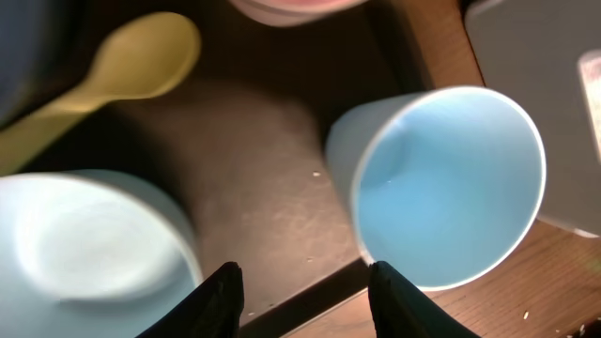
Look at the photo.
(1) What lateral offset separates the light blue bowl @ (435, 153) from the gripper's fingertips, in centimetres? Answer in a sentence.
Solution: Seen from the wrist camera, the light blue bowl @ (435, 153) is offset from the fingertips by 7.0 centimetres to the right.
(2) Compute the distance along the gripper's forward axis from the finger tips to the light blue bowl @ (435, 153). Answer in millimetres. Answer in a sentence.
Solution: The remaining forward travel before the fingers are even with the light blue bowl @ (435, 153) is 76 millimetres.
